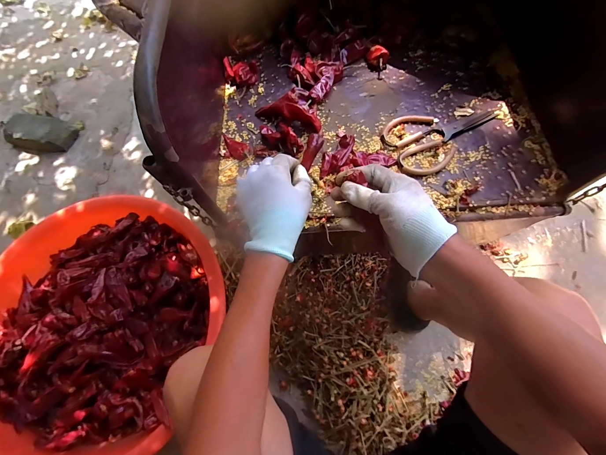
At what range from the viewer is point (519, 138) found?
44.5cm

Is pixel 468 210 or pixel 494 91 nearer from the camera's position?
pixel 468 210

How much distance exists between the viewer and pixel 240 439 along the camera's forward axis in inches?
10.19

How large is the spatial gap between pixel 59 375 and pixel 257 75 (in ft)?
2.44

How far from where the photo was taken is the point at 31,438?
0.57 m

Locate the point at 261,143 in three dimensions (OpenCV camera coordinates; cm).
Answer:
(-7.4, -14.9, 48.8)

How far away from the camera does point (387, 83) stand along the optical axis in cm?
51.3

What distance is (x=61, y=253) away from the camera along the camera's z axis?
0.69 m

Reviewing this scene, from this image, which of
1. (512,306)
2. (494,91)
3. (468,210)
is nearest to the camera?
(512,306)

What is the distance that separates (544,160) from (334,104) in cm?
34.7

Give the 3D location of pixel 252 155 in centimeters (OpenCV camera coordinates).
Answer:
(-8.7, -12.3, 47.5)

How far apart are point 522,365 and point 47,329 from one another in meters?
0.84

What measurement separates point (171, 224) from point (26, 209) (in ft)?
2.00

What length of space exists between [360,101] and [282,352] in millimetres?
599

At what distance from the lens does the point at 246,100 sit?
1.727 feet

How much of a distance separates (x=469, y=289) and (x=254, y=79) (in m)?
0.51

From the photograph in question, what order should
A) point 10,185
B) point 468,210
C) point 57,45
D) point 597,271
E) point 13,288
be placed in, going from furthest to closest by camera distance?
1. point 57,45
2. point 10,185
3. point 597,271
4. point 13,288
5. point 468,210

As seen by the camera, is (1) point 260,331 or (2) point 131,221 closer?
(1) point 260,331

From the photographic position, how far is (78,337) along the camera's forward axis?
1.876 feet

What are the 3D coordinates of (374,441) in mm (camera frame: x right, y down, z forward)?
(155, 468, 602)

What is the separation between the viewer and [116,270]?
2.000 feet

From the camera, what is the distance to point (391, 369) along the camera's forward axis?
707mm

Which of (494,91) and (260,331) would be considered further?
(494,91)
